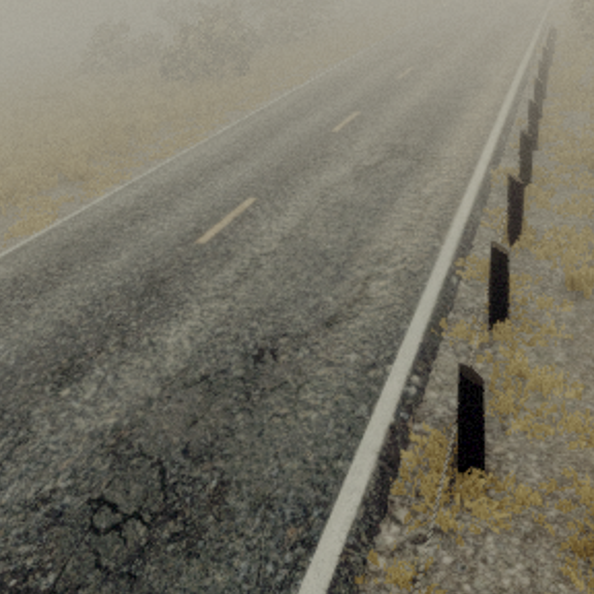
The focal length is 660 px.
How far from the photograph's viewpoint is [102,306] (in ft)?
28.5

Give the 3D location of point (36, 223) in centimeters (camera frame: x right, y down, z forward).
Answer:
(-516, -144, 1228)

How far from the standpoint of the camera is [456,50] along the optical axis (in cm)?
2743

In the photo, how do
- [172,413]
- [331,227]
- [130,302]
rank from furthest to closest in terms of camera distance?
[331,227] → [130,302] → [172,413]

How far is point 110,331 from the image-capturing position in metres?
8.06

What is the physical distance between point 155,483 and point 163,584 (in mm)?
1006

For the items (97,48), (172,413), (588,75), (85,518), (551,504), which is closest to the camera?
(85,518)

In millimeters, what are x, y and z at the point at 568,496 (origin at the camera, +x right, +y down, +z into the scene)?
(2041, 1506, 5933)

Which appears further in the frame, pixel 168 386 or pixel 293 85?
pixel 293 85

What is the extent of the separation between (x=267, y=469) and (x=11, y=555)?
218 centimetres

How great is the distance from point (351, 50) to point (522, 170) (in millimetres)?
22515

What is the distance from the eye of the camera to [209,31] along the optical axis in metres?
27.9

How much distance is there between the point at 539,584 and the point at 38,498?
12.5 feet

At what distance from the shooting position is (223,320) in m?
8.20

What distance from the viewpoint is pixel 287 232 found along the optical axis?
1071 centimetres

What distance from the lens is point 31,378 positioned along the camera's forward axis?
7168 mm

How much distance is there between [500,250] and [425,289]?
1341 millimetres

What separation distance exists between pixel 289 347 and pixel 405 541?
8.72 feet

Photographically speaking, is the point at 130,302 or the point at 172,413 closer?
the point at 172,413

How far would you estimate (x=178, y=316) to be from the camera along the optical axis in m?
8.33

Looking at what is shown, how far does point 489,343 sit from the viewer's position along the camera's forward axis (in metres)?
7.98

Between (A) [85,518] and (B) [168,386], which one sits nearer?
(A) [85,518]

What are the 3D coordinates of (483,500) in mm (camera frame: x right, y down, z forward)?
(1410, 1569, 5895)
